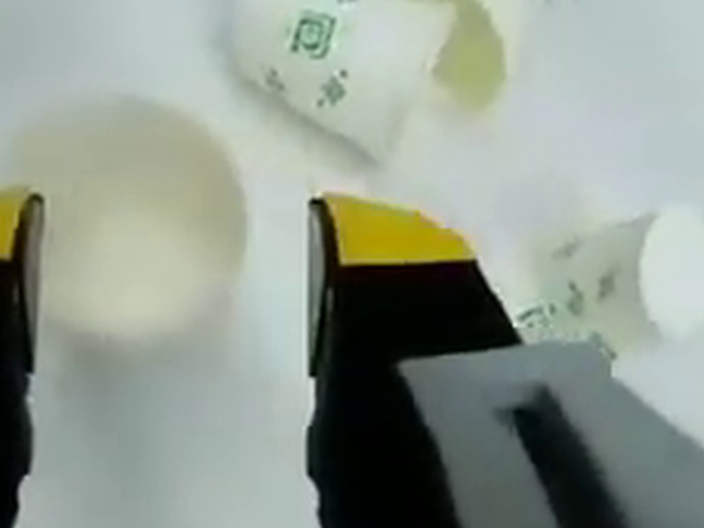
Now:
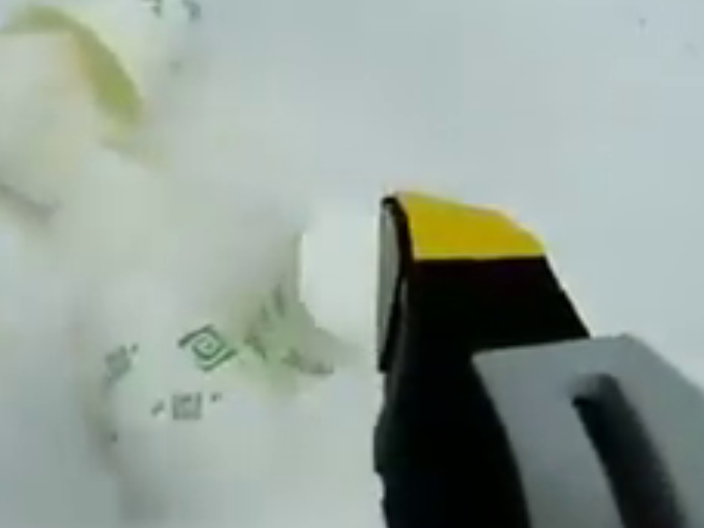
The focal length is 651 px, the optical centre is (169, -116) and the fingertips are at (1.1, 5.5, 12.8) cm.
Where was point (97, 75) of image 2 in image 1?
[450, 49]
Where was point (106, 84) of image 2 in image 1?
[454, 59]
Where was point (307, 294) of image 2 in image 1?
[644, 285]
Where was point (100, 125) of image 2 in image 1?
[432, 95]
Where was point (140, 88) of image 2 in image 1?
[508, 70]
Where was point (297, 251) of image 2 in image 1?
[641, 244]
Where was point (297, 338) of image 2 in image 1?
[612, 326]
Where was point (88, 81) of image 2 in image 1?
[438, 54]
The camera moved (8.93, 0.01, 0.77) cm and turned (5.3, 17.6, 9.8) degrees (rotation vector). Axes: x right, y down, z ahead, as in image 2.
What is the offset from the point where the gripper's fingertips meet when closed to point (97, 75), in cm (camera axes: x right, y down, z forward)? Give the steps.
In image 1: (450, 49)
Lens distortion: too large to triangulate
Depth by eye: about 25.6 cm
Right of the camera: about -2.9 cm
Down from the camera: about 7.8 cm
From the fingertips = (right, down, depth) - fingertips = (-2.9, 7.8, 25.6) - (1.1, 5.5, 12.8) = (-4.0, 2.3, 12.8) cm
Between the fingers? no
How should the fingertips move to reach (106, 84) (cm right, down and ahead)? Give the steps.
In image 1: (454, 59)
Lens distortion: too large to triangulate
Depth by eye: about 25.8 cm
Right of the camera: about -2.6 cm
Down from the camera: about 8.3 cm
From the fingertips = (right, down, depth) - fingertips = (-2.6, 8.3, 25.8) - (1.1, 5.5, 12.8) = (-3.7, 2.8, 13.0) cm
Between the fingers? no
